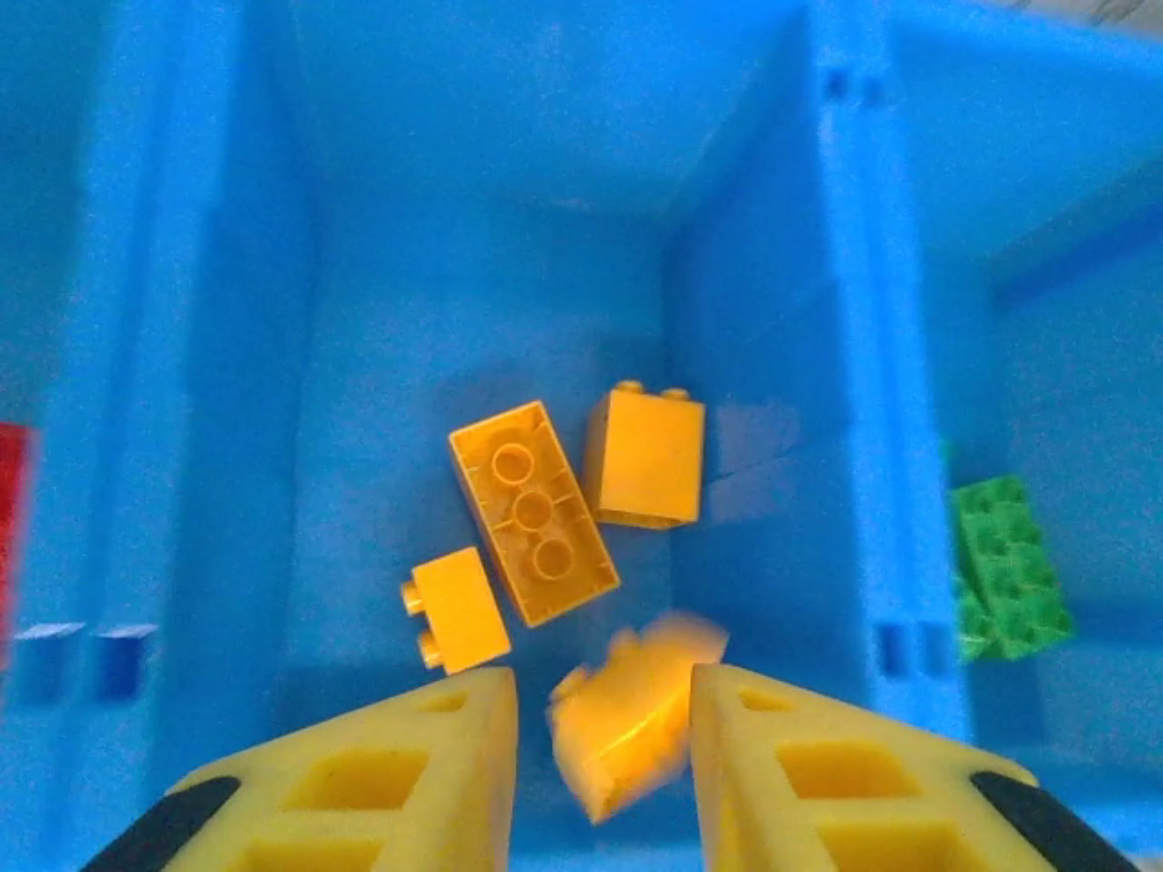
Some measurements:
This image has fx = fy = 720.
- If this photo were printed on thin paper, held up to a light and viewed from the back, on which side would the blue bin seen at x=382, y=226 be: right or left?
= right
- Would you be wrong to say the blue bin seen at x=382, y=226 is in neither the centre nor the right of the picture?
= no
